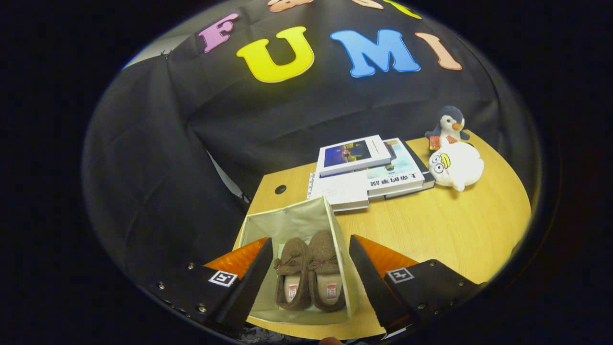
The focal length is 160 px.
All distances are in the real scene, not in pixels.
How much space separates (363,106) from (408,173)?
16.24 inches

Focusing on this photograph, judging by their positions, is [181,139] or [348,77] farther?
[181,139]

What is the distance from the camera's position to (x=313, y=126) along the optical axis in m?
0.69

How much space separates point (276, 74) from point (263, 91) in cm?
10.6

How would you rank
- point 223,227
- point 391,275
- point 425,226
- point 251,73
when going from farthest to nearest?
point 223,227 → point 251,73 → point 425,226 → point 391,275

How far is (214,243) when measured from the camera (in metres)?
0.71

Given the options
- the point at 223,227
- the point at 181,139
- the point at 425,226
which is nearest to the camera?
the point at 425,226

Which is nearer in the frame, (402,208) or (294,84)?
(402,208)

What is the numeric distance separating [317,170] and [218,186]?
2.176 ft

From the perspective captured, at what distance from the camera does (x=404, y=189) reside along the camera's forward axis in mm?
375

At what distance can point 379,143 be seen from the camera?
49.7 centimetres

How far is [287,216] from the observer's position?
0.32 m

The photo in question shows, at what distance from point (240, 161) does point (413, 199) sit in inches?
33.81

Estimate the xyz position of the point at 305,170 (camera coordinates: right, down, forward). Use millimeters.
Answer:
(-23, -40, 692)

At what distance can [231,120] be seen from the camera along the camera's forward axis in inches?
26.41

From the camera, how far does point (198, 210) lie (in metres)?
0.68

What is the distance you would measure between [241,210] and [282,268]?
752mm

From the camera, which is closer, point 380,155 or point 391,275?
point 391,275

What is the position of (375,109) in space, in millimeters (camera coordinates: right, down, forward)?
(286, -354, 596)

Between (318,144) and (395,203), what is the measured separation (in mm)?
482

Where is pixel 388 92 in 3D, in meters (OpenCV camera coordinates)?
(0.339, -0.431, 0.527)

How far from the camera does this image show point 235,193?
982mm

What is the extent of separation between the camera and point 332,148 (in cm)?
57.5
